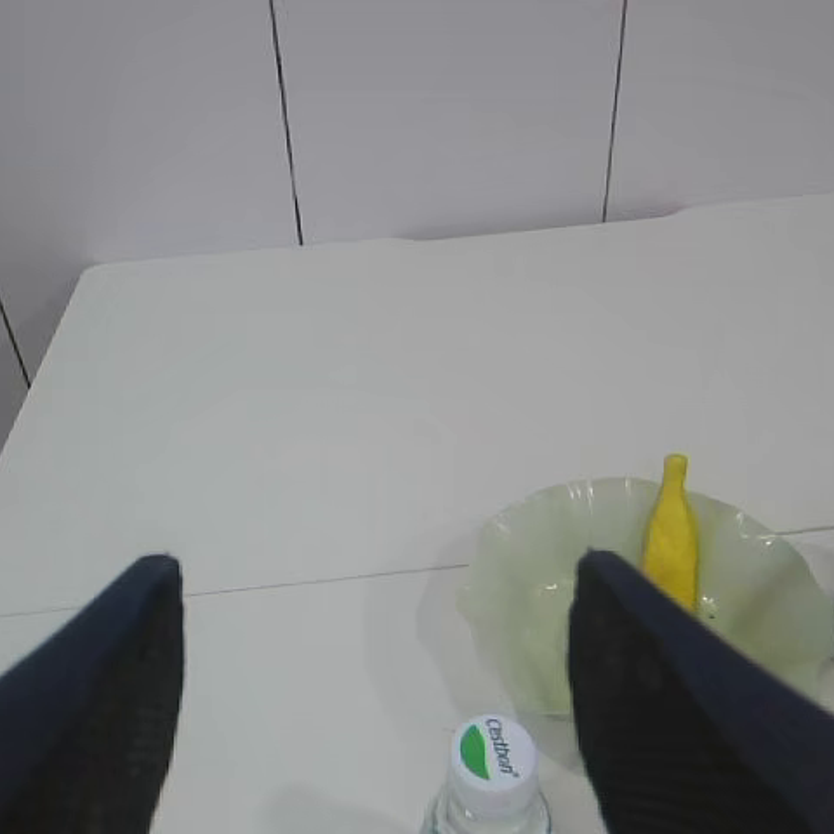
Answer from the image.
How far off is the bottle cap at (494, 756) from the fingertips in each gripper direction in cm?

right: 4.5, then down: 15.8, then forward: 13.7

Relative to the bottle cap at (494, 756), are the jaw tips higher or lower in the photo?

higher

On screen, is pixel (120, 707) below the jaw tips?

yes

